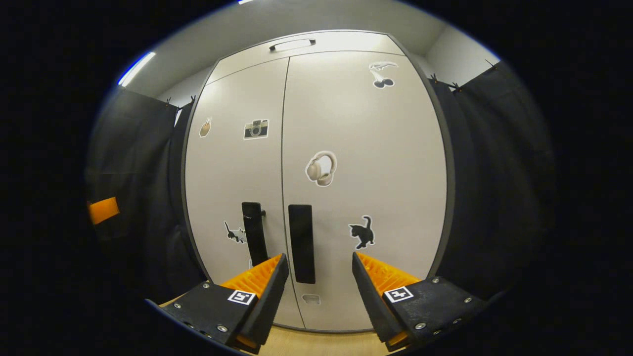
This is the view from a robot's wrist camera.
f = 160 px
Camera distance of the point at (278, 252)?
1. 111.7 centimeters
2. 236.7 centimeters
3. 24.9 centimeters
4. 52.7 centimeters
3. 24.9 centimeters

What's the distance from my viewpoint to the point at (268, 70)?
1. 59.0 centimeters
2. 90.9 centimeters
3. 38.3 centimeters
4. 24.8 centimeters
4. 24.8 centimeters

How far away from the viewer does the point at (313, 168) sit?
1. 23.2 centimeters
2. 43.5 centimeters
3. 12.4 centimeters
1. 23.2 centimeters

How far does the camera sit from the point at (286, 198)?
1. 12.2 centimeters
2. 24.1 centimeters
2. 24.1 centimeters

